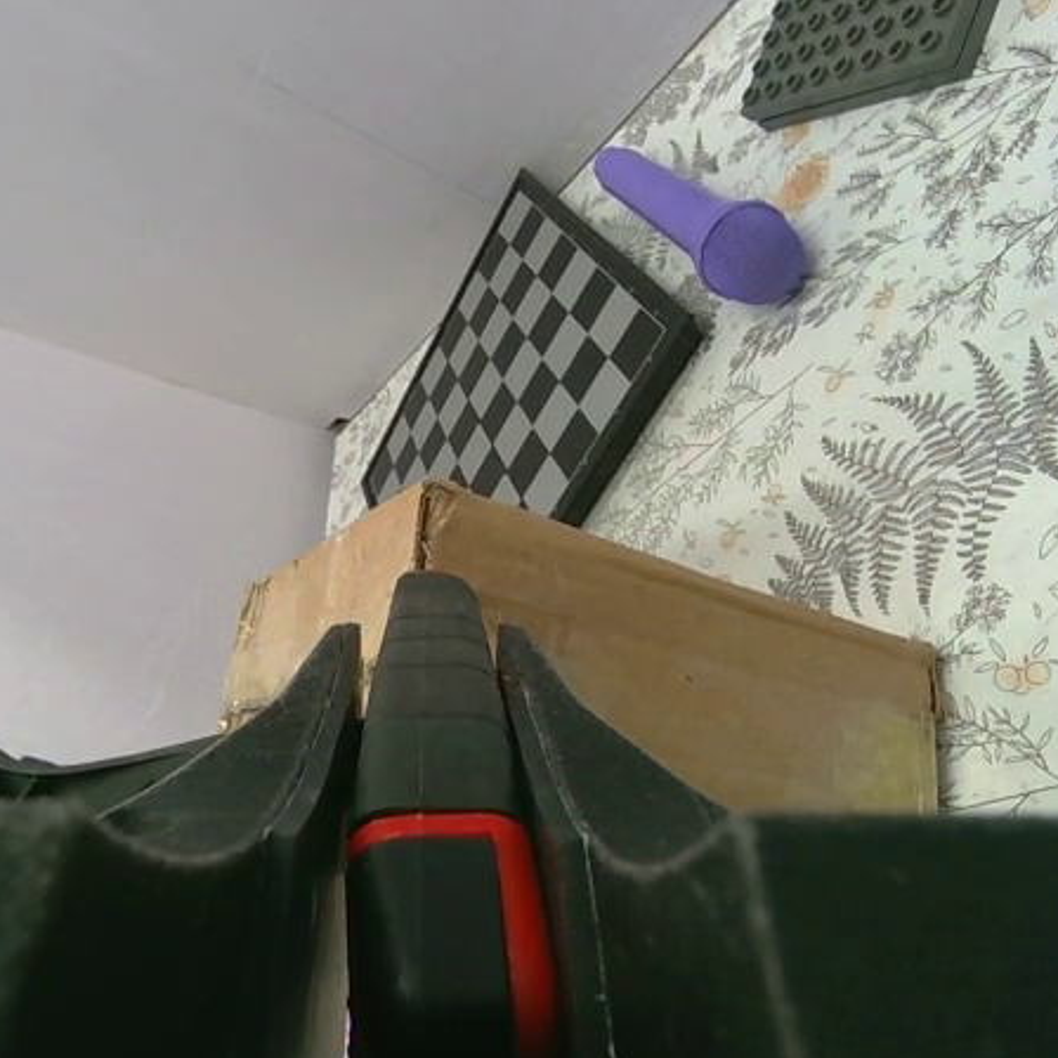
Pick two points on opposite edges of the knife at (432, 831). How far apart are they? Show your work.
True size ≈ 1.6 cm
Opposite edges: (352, 832), (526, 830)
Apparent size = √((526 − 352)² + (832 − 830)²) = 174 px
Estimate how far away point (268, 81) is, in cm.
68.8
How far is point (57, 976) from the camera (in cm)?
3.8
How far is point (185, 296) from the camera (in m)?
0.905
